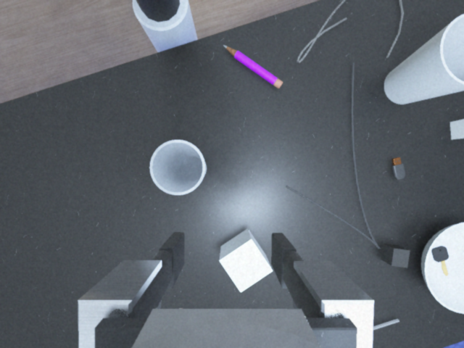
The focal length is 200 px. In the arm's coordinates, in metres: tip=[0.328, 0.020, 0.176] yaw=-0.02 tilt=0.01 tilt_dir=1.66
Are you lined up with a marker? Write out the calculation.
Marker: at (255, 67)
Going straight down, the gripper lands at: (228, 207)
Offset right in the picture ≈ 0.043 m
Offset up in the picture ≈ 0.236 m
Picture right, in the arm's axes = (cos(yaw), sin(yaw)) = (cos(-0.02), sin(-0.02)) = (1.000, -0.020)
Picture up, in the arm's axes = (-sin(yaw), cos(yaw)) = (0.020, 1.000)
Move = offset right × picture right + offset up × picture up = 0.043 × (1.000, -0.020) + 0.236 × (0.020, 1.000) = (0.048, 0.235) m
Target = tip + move = (0.328, 0.020) + (0.048, 0.235) = (0.376, 0.255) m
Distance to move = √(0.048² + 0.235²) = 0.240 m
Lined up (within 0.02 m)? 0.240 ≥ 0.02, so no
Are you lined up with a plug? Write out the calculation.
Plug: at (398, 169)
Going straight down, the gripper lands at: (228, 207)
Offset right in the picture ≈ 0.292 m
Offset up in the picture ≈ 0.068 m
Picture right, in the arm's axes = (cos(yaw), sin(yaw)) = (cos(-0.02), sin(-0.02)) = (1.000, -0.020)
Picture up, in the arm's axes = (-sin(yaw), cos(yaw)) = (0.020, 1.000)
Move = offset right × picture right + offset up × picture up = 0.292 × (1.000, -0.020) + 0.068 × (0.020, 1.000) = (0.293, 0.062) m
Target = tip + move = (0.328, 0.020) + (0.293, 0.062) = (0.621, 0.082) m
Distance to move = √(0.293² + 0.062²) = 0.299 m
Lined up (within 0.02 m)? 0.299 ≥ 0.02, so no
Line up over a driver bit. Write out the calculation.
Driver bit: at (386, 323)
Going straight down, the gripper lands at: (228, 207)
Offset right in the picture ≈ 0.279 m
Offset up in the picture ≈ -0.203 m
Picture right, in the arm's axes = (cos(yaw), sin(yaw)) = (cos(-0.02), sin(-0.02)) = (1.000, -0.020)
Picture up, in the arm's axes = (-sin(yaw), cos(yaw)) = (0.020, 1.000)
Move = offset right × picture right + offset up × picture up = 0.279 × (1.000, -0.020) + (-0.203) × (0.020, 1.000) = (0.275, -0.209) m
Target = tip + move = (0.328, 0.020) + (0.275, -0.209) = (0.603, -0.189) m
Distance to move = √(0.275² + (-0.209)²) = 0.345 m
Lined up before moving (within 0.02 m)? 0.345 ≥ 0.02, so no
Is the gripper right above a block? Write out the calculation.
Block: at (395, 255)
Going straight down, the gripper lands at: (228, 207)
Offset right in the picture ≈ 0.278 m
Offset up in the picture ≈ -0.074 m
Picture right, in the arm's axes = (cos(yaw), sin(yaw)) = (cos(-0.02), sin(-0.02)) = (1.000, -0.020)
Picture up, in the arm's axes = (-sin(yaw), cos(yaw)) = (0.020, 1.000)
Move = offset right × picture right + offset up × picture up = 0.278 × (1.000, -0.020) + (-0.074) × (0.020, 1.000) = (0.277, -0.080) m
Target = tip + move = (0.328, 0.020) + (0.277, -0.080) = (0.605, -0.060) m
Distance to move = √(0.277² + (-0.080)²) = 0.288 m
Lined up (within 0.02 m)? 0.288 ≥ 0.02, so no
